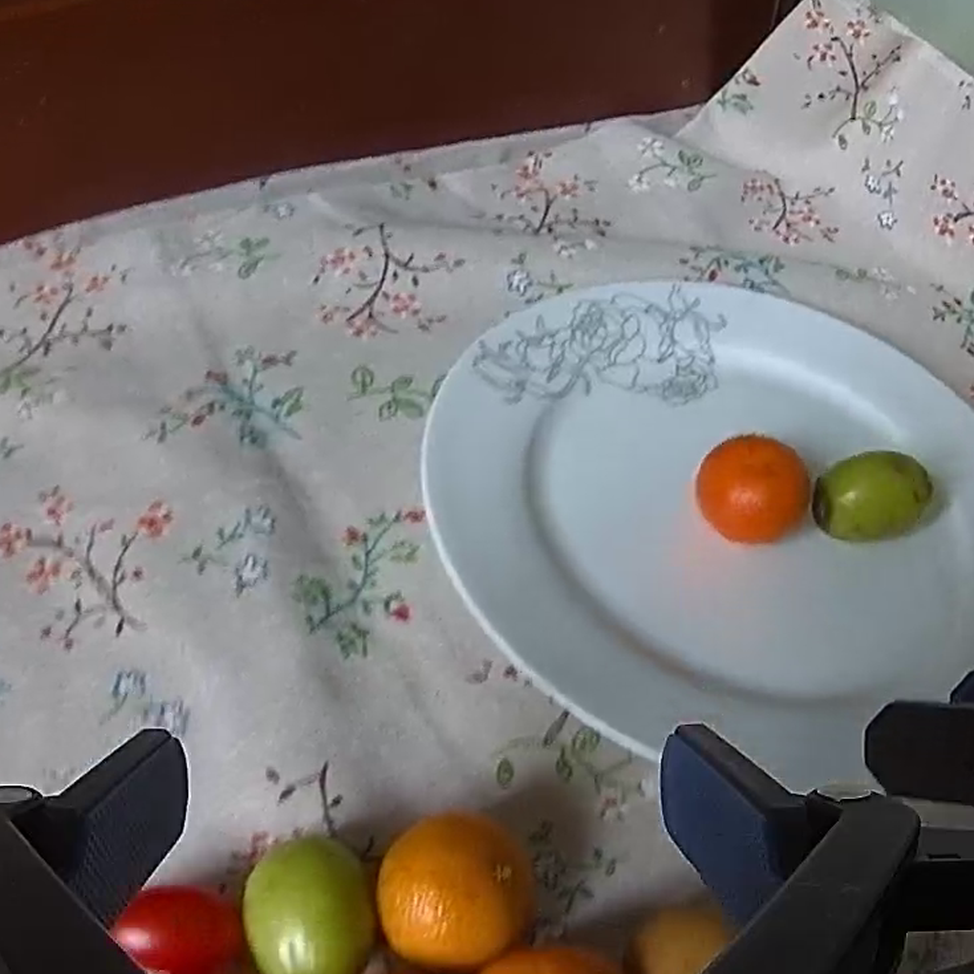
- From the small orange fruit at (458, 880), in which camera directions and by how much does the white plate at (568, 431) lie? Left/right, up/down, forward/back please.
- 4 cm to the right / 10 cm up / 12 cm forward
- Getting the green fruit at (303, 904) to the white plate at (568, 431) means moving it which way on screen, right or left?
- right
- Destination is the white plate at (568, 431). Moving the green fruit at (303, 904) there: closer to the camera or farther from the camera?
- farther
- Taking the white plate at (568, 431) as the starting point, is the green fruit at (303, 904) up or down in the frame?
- down
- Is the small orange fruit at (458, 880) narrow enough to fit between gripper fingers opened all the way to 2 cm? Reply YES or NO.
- NO
